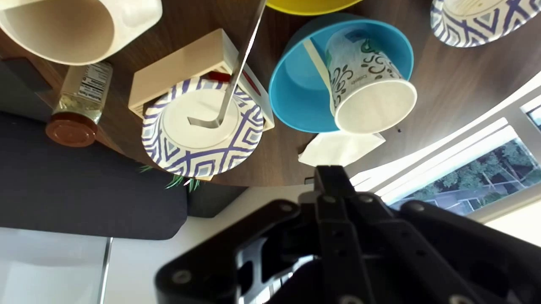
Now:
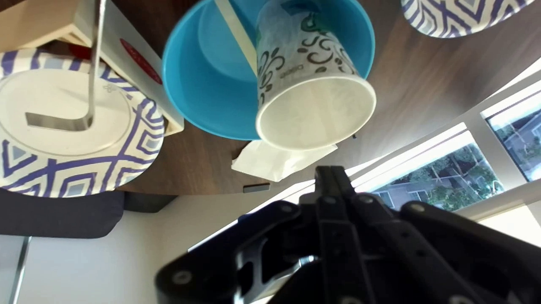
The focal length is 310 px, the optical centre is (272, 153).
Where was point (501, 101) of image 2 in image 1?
[539, 95]
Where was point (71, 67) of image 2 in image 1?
[216, 87]
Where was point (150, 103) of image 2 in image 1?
[258, 107]
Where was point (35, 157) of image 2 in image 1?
[179, 149]
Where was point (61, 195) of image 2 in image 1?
[195, 175]
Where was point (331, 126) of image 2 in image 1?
[384, 116]
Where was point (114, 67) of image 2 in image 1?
[240, 85]
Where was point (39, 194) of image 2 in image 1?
[183, 174]
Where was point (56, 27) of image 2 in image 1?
[213, 63]
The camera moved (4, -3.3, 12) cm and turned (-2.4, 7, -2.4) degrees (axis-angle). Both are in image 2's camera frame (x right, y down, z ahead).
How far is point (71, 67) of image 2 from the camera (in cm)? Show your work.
Same point in image 1: (216, 87)
Lens distortion: small
Without the rotation = (216, 87) rotated by (2.4, -7, 2.4) degrees = (178, 68)
Shift in x = 178 - 71 = 107 px
Pixels from centre = 178 - 272 = -94 px
Depth = (focal length * move right - pixels from centre * move ahead) / shift = (310 * 4 - (-94) * 12) / 107 = (1240 - (-1128)) / 107 = 2368 / 107 = 22.1 cm
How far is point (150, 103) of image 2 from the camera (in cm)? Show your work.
Same point in image 1: (258, 107)
Lens distortion: small
Without the rotation = (258, 107) rotated by (2.4, -7, 2.4) degrees = (222, 92)
Shift in x = 222 - 150 = 72 px
Pixels from centre = 222 - 272 = -50 px
Depth = (focal length * move right - pixels from centre * move ahead) / shift = (310 * 4 - (-50) * 12) / 72 = (1240 - (-600)) / 72 = 1840 / 72 = 25.6 cm
